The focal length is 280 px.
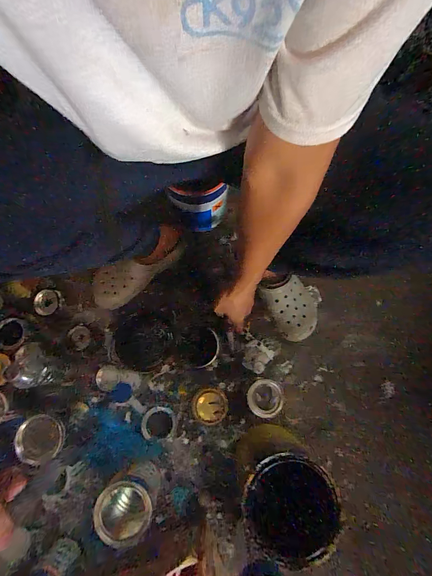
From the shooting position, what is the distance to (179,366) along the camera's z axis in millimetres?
709

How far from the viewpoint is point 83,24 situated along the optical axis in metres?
0.213

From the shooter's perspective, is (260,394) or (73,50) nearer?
(73,50)

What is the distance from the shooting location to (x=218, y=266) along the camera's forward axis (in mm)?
727

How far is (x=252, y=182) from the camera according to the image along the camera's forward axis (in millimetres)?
332

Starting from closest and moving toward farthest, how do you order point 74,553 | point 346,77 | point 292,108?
point 346,77 → point 292,108 → point 74,553

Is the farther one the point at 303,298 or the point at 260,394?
the point at 303,298

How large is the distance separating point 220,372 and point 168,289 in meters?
0.249

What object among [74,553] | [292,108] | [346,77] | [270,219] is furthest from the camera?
[74,553]

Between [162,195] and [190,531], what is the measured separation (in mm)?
756

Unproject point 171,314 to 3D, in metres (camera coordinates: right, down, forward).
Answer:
(-0.115, 0.069, 0.720)

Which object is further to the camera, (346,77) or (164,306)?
(164,306)

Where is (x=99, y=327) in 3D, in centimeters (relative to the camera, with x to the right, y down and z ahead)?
(-29.3, 9.8, 70.4)

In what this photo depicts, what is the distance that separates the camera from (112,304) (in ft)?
2.315

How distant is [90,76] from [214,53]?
11.2cm

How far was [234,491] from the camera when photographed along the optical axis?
0.631 meters

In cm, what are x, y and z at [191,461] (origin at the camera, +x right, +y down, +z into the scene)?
(-5.7, 40.6, 65.7)

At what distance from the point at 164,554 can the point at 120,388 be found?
1.126 ft

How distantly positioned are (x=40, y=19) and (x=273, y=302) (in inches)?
23.86

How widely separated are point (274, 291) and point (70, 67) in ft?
1.839

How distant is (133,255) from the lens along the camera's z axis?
27.04 inches

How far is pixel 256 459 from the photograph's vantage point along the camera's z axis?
63.7 centimetres

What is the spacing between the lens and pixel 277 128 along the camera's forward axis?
0.253 meters
